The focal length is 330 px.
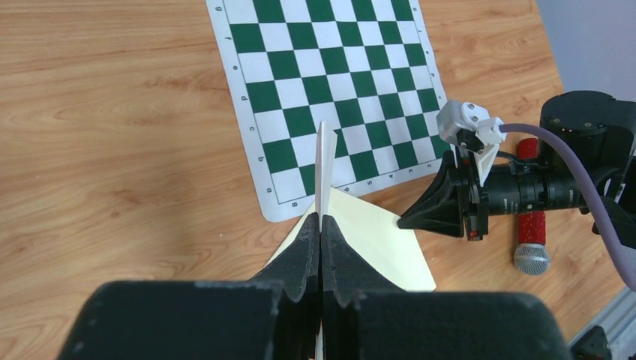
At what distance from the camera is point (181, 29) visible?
36.1cm

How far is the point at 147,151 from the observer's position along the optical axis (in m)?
0.33

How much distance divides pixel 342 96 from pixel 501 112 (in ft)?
1.07

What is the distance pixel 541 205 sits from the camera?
13.03 inches

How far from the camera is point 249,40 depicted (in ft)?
1.29

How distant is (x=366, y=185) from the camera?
1.438 feet

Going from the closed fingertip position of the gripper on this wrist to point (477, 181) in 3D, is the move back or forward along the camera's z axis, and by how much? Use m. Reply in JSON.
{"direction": "forward", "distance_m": 0.178}

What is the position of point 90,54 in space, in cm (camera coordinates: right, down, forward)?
(-23.4, -12.9, 32.1)

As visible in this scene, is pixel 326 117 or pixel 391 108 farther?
pixel 391 108

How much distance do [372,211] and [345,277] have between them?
35.9 cm

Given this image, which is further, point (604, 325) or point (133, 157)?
point (604, 325)

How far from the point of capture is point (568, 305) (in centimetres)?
59.4

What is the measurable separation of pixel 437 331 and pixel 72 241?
36.3 cm

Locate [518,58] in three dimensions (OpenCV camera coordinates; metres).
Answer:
(0.378, -0.243, 0.624)

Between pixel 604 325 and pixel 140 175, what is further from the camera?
pixel 604 325

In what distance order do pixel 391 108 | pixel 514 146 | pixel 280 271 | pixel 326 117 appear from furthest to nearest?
1. pixel 514 146
2. pixel 391 108
3. pixel 326 117
4. pixel 280 271

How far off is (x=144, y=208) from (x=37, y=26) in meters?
0.20

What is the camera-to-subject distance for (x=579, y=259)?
627 millimetres

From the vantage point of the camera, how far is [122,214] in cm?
31.7

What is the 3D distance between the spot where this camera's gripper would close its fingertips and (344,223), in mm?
270

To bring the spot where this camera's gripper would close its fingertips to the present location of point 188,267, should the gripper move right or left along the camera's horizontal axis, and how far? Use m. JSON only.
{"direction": "left", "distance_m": 0.139}

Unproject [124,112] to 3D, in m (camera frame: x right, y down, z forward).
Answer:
(-0.203, -0.072, 0.328)

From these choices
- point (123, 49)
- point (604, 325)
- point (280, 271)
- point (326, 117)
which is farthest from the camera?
point (604, 325)

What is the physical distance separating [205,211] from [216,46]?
0.631 ft

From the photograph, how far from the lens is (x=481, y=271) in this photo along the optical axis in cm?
51.1

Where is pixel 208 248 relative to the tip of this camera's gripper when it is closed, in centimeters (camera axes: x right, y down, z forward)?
(-12.2, 5.3, 19.7)

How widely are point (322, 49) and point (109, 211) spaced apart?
0.32 meters
